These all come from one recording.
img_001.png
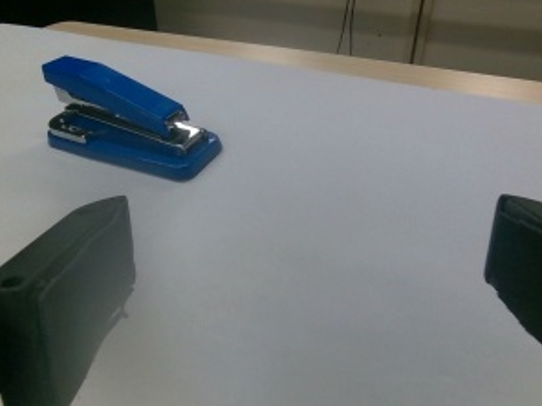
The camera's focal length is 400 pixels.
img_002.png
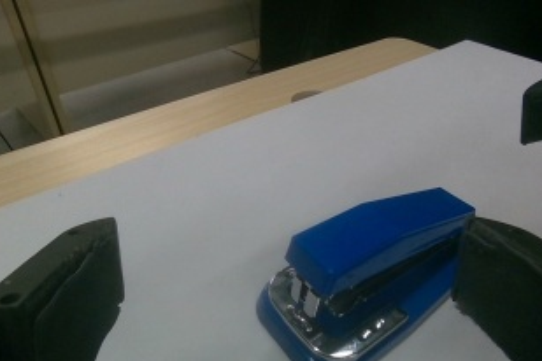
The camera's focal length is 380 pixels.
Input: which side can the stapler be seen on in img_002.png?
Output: right
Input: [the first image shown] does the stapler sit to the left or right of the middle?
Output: left
